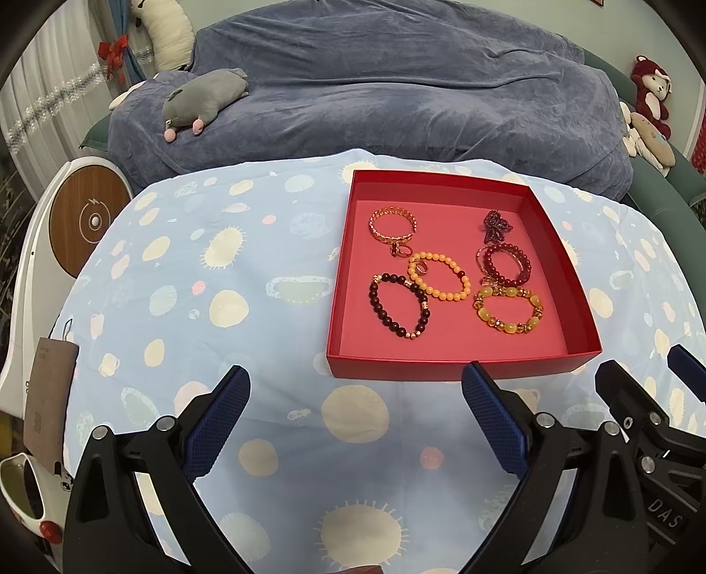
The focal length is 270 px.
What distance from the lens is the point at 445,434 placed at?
0.609 feet

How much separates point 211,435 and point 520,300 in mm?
291

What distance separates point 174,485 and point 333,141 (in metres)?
0.873

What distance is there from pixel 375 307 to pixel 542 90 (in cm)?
128.5

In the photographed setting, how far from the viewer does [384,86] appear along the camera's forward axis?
0.835 m

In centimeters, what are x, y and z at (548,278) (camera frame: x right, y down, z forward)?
(22.9, -1.0, 26.0)

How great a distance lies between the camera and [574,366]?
183 millimetres

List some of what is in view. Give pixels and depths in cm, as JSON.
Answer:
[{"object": "red tray", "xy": [569, 283], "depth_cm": 21.8}]

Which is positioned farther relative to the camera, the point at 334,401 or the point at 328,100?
the point at 328,100

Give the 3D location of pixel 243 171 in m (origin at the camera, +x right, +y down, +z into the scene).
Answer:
(-0.201, -0.211, 0.435)

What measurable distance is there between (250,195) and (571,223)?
1.690 feet

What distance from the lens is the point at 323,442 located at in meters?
0.188

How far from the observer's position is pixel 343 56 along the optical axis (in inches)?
33.42

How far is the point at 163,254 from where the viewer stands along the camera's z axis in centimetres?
32.2

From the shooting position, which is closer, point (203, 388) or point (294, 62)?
point (203, 388)

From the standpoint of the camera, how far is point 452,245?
0.300 m

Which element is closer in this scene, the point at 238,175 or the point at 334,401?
the point at 334,401

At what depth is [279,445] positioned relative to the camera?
0.613 ft
